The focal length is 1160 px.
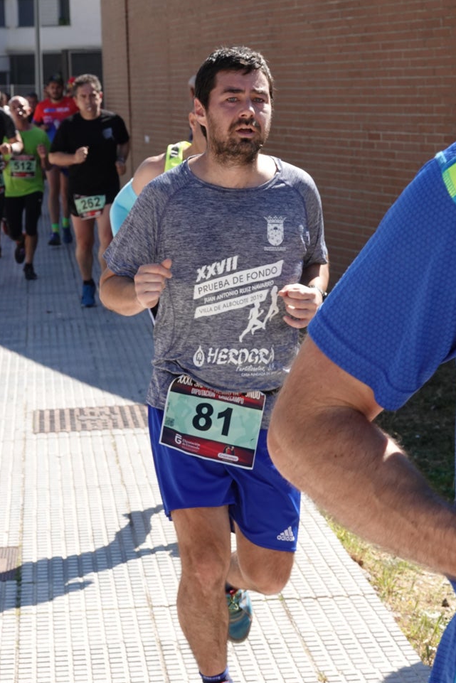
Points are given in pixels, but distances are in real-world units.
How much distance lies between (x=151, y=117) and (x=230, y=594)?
1601 cm

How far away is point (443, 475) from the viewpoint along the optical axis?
653 centimetres

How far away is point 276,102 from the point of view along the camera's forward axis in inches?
505

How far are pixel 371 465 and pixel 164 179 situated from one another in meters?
2.65

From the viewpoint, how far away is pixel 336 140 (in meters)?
11.2

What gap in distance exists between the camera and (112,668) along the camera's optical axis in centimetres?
426

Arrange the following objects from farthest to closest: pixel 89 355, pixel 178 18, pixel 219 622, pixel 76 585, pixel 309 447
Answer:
pixel 178 18, pixel 89 355, pixel 76 585, pixel 219 622, pixel 309 447

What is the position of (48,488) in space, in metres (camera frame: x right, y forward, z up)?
(-0.98, 6.30, -0.80)

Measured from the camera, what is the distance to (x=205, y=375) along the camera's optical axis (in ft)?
12.7

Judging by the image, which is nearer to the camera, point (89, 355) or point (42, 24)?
point (89, 355)

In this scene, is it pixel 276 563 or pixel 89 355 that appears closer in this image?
pixel 276 563

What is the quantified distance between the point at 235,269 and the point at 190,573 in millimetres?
1006

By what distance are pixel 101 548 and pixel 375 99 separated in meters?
6.08

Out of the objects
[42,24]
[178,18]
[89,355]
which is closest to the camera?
[89,355]

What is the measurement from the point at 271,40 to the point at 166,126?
19.5 ft

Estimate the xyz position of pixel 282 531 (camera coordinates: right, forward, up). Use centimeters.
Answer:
(18, 394, -65)

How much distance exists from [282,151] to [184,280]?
9136 mm

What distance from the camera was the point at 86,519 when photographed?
19.1ft

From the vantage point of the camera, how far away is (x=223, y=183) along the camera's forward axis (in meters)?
3.94

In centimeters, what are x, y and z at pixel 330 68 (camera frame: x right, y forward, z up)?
(99, 1116, 265)

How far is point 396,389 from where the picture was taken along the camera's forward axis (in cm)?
145

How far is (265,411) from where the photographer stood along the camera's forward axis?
3.91 metres

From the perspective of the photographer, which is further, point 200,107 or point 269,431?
point 200,107
